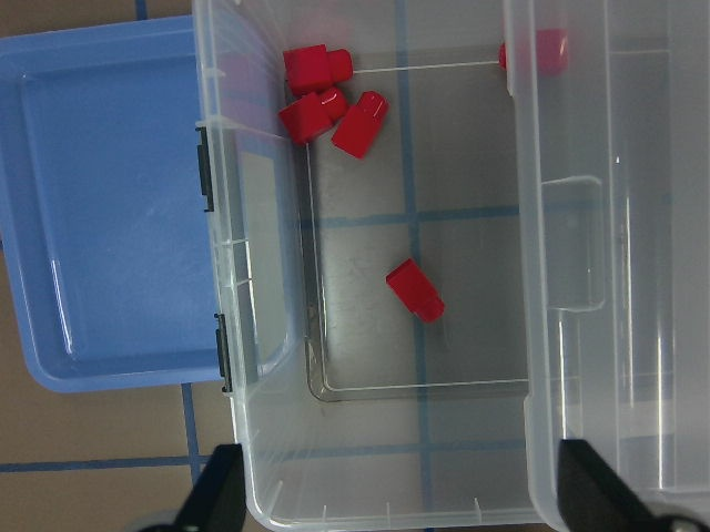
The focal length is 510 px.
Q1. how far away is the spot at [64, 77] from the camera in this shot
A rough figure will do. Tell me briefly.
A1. Close to 46cm.

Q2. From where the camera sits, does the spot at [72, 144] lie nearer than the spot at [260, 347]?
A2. nope

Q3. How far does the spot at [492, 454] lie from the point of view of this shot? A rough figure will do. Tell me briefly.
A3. 50cm.

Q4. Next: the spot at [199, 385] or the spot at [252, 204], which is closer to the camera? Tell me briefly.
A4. The spot at [252, 204], by the look of it.

